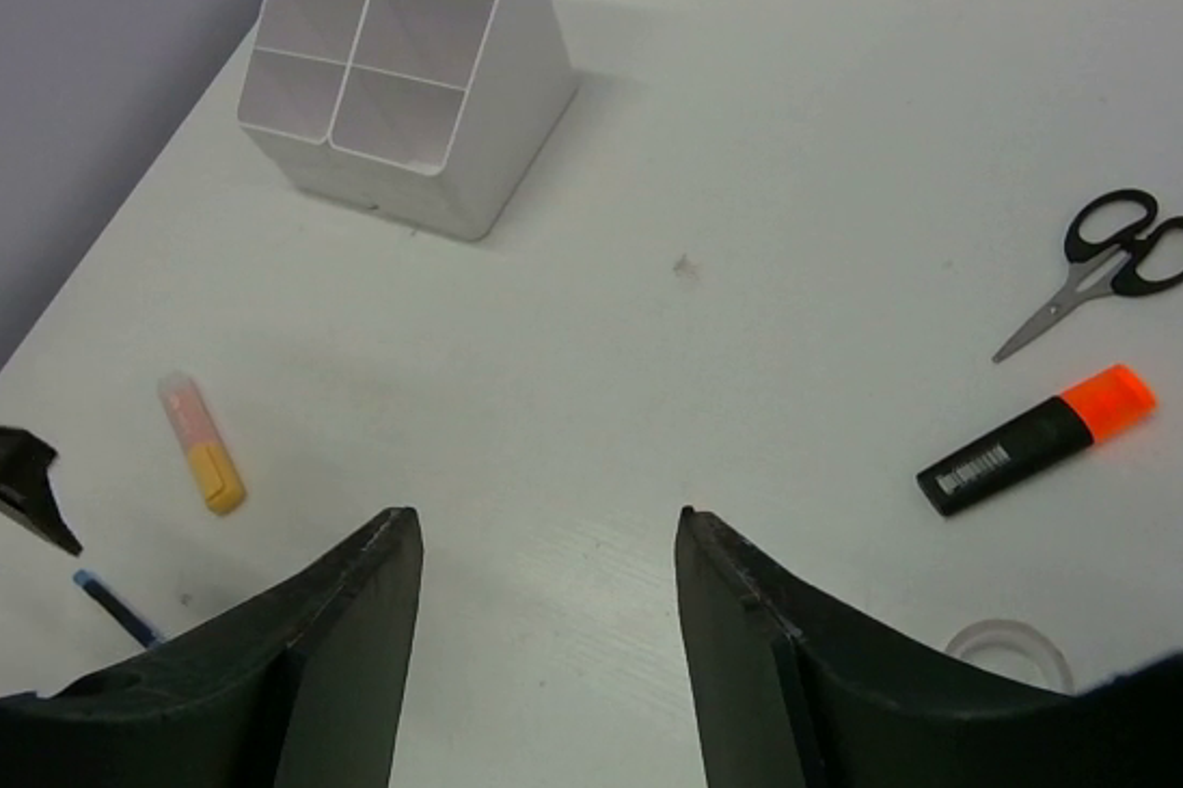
Input: With col = 1 - int(2 * x / width), which index would the black-handled scissors get, column 1 or column 0?
A. column 0 B. column 1
Output: A
Input: If I poke the left side of the black-handled scissors, as seen in the image, does it move closer to the orange marker at 208,456?
A. yes B. no
Output: B
Input: Sliding the orange-black marker at 1108,402 straight sideways out of the frame, which way is the longer trip, left or right?
A. left B. right
Output: A
Input: If the picture were mirrored horizontally, on which side of the orange-black marker at 1108,402 would the orange marker at 208,456 show up, left or right?
A. right B. left
Output: A
